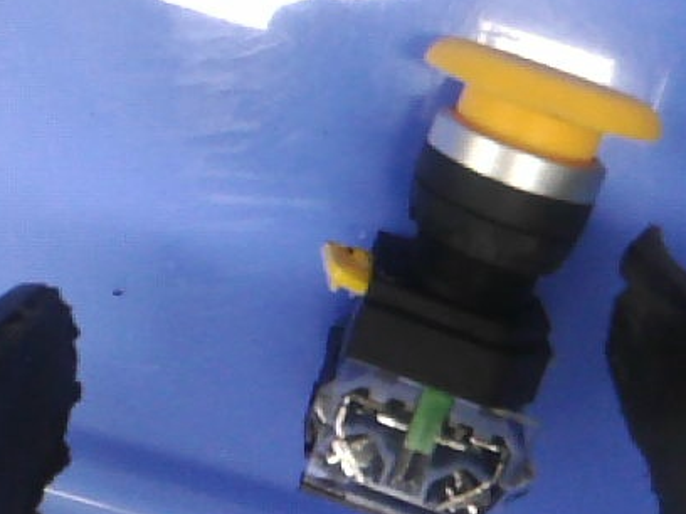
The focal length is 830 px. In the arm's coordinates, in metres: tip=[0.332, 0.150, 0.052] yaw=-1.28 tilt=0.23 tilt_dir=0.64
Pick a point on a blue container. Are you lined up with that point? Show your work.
Blue container: pixel (140, 113)
Going straight down, the gripper lands at: (346, 332)
Gap right in the picture ≈ -0.043 m
Gap up in the picture ≈ 0.031 m
Picture right, in the arm's axes = (cos(yaw), sin(yaw)) = (cos(-1.28), sin(-1.28)) = (0.287, -0.958)
Picture up, in the arm's axes = (-sin(yaw), cos(yaw)) = (0.958, 0.287)
Move = gap right · picture right + gap up · picture up = -0.043 · (0.287, -0.958) + 0.031 · (0.958, 0.287) = (0.017, 0.050) m
Goal = tip + move = (0.332, 0.150) + (0.017, 0.050) = (0.349, 0.200) m
Length of the move = √(0.017² + 0.050²) = 0.053 m
Lined up (within 0.02 m)? 0.053 ≥ 0.02, so no
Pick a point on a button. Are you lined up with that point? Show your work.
Button: pixel (474, 298)
Going straight down, the gripper lands at: (346, 332)
Gap right in the picture ≈ 0.021 m
Gap up in the picture ≈ 0.006 m
Picture right, in the arm's axes = (cos(yaw), sin(yaw)) = (cos(-1.28), sin(-1.28)) = (0.287, -0.958)
Picture up, in the arm's axes = (-sin(yaw), cos(yaw)) = (0.958, 0.287)
Move = gap right · picture right + gap up · picture up = 0.021 · (0.287, -0.958) + 0.006 · (0.958, 0.287) = (0.012, -0.018) m
Goal = tip + move = (0.332, 0.150) + (0.012, -0.018) = (0.344, 0.132) m
Length of the move = √(0.012² + (-0.018)²) = 0.022 m
Lined up (within 0.02 m)? 0.022 ≥ 0.02, so no
